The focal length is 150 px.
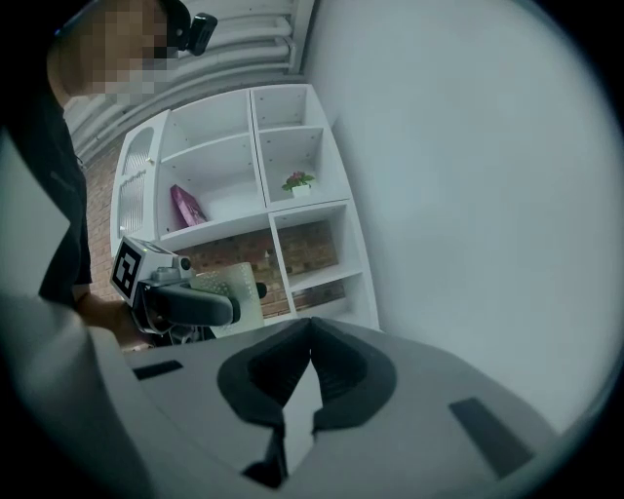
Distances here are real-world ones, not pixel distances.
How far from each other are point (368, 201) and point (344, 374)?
0.716m

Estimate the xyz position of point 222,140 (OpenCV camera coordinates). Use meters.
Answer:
(-0.327, -0.392, 0.419)

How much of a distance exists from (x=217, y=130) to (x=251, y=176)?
0.374m

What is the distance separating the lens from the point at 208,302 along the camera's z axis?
101mm

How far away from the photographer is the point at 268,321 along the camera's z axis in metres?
0.656

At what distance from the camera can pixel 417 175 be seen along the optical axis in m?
0.377

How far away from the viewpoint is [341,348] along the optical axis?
72mm

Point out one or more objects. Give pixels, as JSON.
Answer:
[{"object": "cup", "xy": [229, 292]}]

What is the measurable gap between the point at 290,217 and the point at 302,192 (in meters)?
0.113

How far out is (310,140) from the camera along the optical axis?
55.5 centimetres

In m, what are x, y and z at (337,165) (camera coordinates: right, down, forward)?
(0.093, -0.302, 0.491)

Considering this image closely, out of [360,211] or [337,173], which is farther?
[360,211]

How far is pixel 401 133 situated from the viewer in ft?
1.221

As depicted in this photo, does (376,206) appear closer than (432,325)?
No

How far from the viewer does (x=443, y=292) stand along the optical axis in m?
0.369

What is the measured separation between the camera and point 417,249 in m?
0.449

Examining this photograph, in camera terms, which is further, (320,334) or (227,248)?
(227,248)

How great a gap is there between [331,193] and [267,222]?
27.1cm
